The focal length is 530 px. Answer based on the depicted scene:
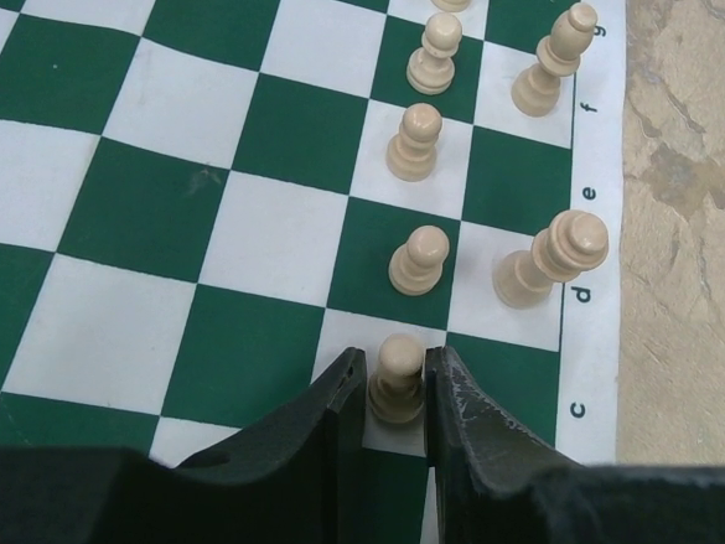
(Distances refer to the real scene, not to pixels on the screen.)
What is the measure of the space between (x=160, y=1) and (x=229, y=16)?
2.2 cm

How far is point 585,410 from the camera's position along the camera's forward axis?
0.156 m

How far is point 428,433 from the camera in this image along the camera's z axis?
14.4 cm

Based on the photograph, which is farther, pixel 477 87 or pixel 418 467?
pixel 477 87

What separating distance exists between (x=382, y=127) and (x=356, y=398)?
3.79 inches

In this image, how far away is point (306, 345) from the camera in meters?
0.155

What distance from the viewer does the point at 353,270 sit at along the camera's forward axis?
163 mm

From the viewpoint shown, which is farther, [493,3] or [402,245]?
[493,3]

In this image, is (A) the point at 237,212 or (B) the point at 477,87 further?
(B) the point at 477,87

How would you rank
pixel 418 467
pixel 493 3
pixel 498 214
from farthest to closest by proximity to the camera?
1. pixel 493 3
2. pixel 498 214
3. pixel 418 467

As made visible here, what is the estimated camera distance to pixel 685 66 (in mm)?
202

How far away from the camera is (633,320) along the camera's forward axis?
0.550 ft

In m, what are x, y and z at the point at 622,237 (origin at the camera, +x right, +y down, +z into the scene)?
(0.091, -0.012, 0.176)

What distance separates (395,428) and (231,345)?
0.051m

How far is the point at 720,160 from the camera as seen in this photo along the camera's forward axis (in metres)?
0.190

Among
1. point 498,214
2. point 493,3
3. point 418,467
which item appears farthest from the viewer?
point 493,3

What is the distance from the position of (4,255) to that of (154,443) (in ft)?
0.214

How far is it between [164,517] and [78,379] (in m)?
0.120

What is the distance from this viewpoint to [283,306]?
0.158 metres

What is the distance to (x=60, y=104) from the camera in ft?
0.557

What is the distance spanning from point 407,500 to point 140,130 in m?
0.133

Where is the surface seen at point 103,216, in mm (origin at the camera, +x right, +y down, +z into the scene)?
(-73, -16, 161)

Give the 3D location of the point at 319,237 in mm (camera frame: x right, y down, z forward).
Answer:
(-13, -11, 165)
